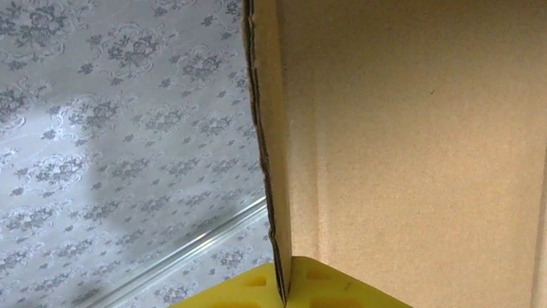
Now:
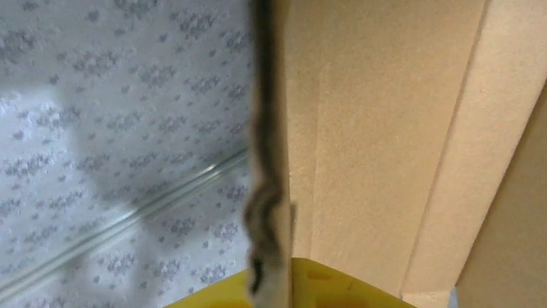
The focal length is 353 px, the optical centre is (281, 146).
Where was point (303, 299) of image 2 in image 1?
on the gripper
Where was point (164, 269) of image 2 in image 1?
out of view
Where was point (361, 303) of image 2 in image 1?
on the gripper
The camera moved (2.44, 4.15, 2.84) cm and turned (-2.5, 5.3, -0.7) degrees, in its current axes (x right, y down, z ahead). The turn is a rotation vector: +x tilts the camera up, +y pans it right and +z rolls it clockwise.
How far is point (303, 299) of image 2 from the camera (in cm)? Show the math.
In image 1: it moves with the camera, so can't triangulate
Depth: about 7.1 cm
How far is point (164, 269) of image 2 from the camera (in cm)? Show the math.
In image 1: out of view, so can't triangulate
Depth: about 65.8 cm
